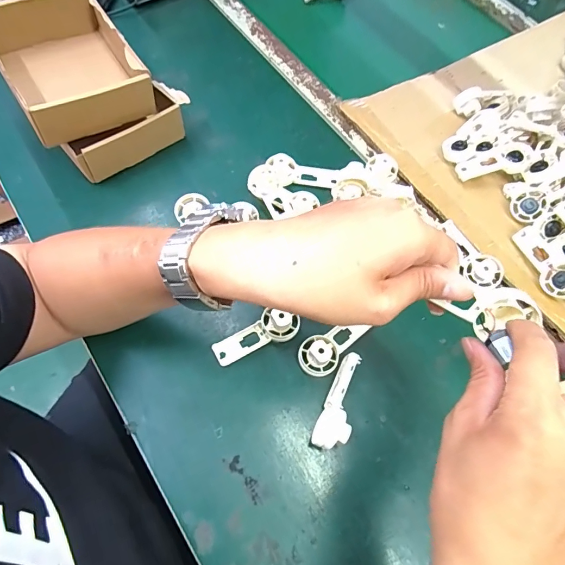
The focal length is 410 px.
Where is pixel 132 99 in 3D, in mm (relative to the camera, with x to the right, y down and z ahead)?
(-165, -201, 446)

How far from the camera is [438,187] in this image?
0.516 meters

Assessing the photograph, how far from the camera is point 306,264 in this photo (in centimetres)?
22.1

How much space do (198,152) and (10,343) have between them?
32.4 cm

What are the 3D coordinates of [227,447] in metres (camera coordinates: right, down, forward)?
(-0.051, 0.154, 0.376)

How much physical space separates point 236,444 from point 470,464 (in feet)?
0.752

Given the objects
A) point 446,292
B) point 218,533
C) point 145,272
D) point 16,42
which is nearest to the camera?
point 446,292

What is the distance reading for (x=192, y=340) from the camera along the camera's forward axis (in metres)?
0.418

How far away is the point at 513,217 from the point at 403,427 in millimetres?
299

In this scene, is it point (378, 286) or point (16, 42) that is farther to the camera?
point (16, 42)

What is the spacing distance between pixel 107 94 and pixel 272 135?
0.211 m

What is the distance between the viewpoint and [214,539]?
344mm

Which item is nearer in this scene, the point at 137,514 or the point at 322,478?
the point at 322,478

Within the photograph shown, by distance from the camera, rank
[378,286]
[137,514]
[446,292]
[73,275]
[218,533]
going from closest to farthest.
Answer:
[378,286]
[446,292]
[73,275]
[218,533]
[137,514]

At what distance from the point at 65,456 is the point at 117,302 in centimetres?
14.7

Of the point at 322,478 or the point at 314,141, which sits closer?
the point at 322,478

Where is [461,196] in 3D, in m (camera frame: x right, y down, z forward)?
(0.228, -0.110, 0.516)

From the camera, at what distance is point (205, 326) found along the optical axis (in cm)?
42.3

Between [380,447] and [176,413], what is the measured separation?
7.78 inches

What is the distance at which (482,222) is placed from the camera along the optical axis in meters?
0.498

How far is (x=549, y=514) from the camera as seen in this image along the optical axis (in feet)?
0.609

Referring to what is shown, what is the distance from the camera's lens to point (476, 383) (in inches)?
9.79

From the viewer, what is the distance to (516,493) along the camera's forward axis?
18.9cm
